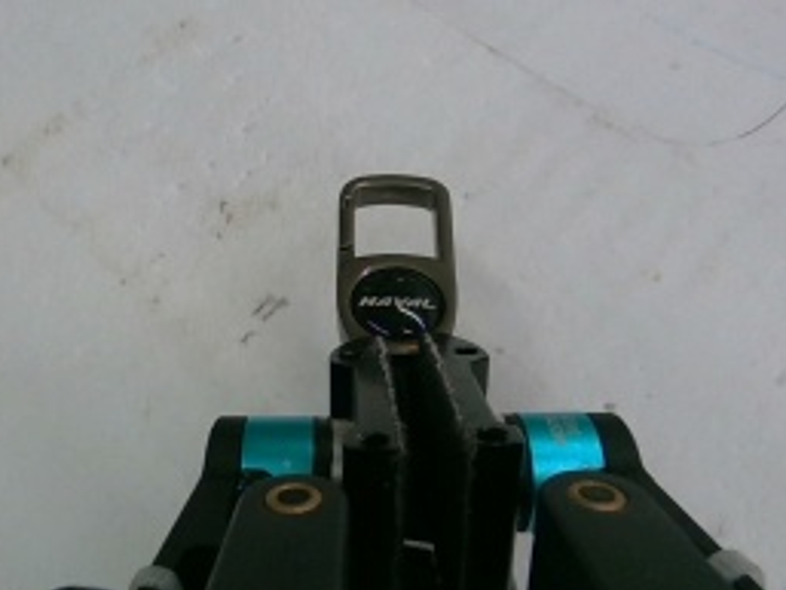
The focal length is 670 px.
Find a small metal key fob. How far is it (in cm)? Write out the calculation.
Position in the image: (399, 298)
Endpoints: (341, 256), (451, 256)
Size in pixels = 451 − 341 = 110 px
Actual size ≈ 2.3 cm
Depth = focal length × actual size ÷ size in pixels = 670 × 2.3 ÷ 110 = 14.0 cm
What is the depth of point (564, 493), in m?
0.071
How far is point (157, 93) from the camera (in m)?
0.200
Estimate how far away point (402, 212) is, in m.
0.174
